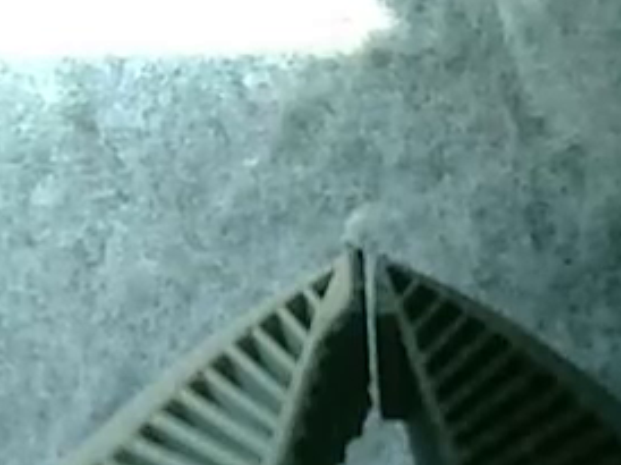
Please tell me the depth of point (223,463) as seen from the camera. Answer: 9.4 centimetres
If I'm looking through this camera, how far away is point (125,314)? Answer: 17.2 centimetres
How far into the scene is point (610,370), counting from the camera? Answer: 13.6 centimetres
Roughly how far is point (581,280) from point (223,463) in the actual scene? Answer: 6.4 centimetres
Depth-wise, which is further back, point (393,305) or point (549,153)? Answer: point (549,153)
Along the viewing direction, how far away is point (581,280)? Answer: 13.9 centimetres
